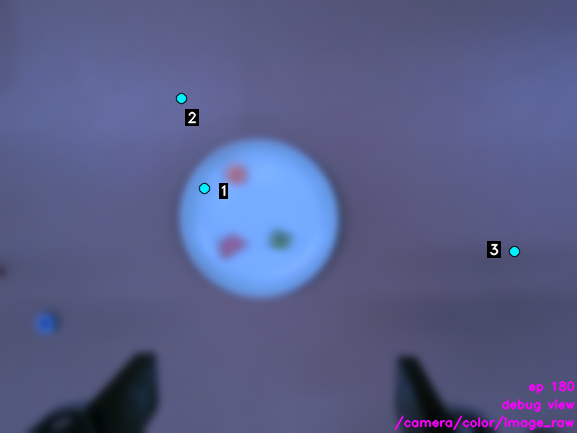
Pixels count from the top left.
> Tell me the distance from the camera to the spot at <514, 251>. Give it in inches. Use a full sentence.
The spot at <514, 251> lies at roughly 20.6 inches from the camera.
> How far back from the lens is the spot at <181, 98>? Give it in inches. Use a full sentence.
The depth at the spot at <181, 98> is 20.7 inches.
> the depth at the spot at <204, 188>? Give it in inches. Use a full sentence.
The range from the camera to the spot at <204, 188> is 20.6 inches.
